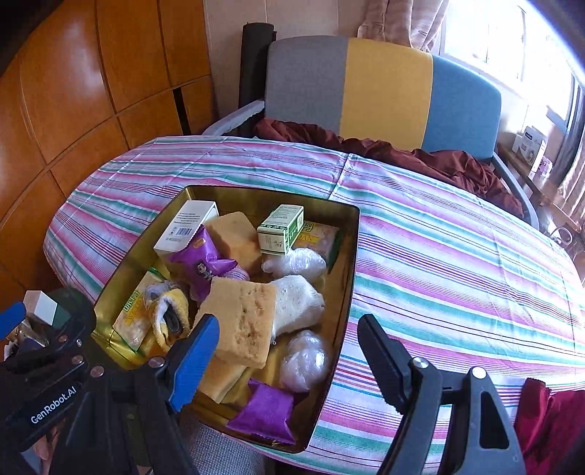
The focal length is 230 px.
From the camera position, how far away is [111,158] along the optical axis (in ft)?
2.27

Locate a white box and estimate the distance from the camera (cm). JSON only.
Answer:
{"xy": [187, 230], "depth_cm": 26.0}

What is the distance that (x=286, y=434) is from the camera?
12.9 cm

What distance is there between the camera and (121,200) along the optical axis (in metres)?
0.42

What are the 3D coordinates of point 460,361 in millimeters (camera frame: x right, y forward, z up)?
(209, 187, -129)

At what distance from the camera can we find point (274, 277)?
0.26 metres

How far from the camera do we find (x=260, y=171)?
423 millimetres

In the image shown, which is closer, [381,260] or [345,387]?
[345,387]

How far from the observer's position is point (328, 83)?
752mm

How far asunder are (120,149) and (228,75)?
0.84 metres

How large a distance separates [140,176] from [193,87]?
923mm

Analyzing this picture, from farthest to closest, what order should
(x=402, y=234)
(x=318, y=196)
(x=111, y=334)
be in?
(x=318, y=196)
(x=402, y=234)
(x=111, y=334)

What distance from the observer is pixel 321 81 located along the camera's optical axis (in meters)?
0.76

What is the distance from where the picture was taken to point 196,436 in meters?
0.15

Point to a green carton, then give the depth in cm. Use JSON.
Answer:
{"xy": [282, 228], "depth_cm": 22.5}

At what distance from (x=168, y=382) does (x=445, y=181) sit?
60.5 cm

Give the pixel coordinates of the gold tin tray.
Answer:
(349, 256)

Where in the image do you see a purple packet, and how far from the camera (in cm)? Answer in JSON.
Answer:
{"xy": [201, 265], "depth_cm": 21.8}

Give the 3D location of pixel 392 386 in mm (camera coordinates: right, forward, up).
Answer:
(38, 65, -48)

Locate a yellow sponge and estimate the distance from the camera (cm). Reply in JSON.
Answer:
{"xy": [243, 322], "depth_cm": 16.5}

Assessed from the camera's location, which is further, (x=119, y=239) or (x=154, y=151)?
(x=154, y=151)

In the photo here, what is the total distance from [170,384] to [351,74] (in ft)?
3.51
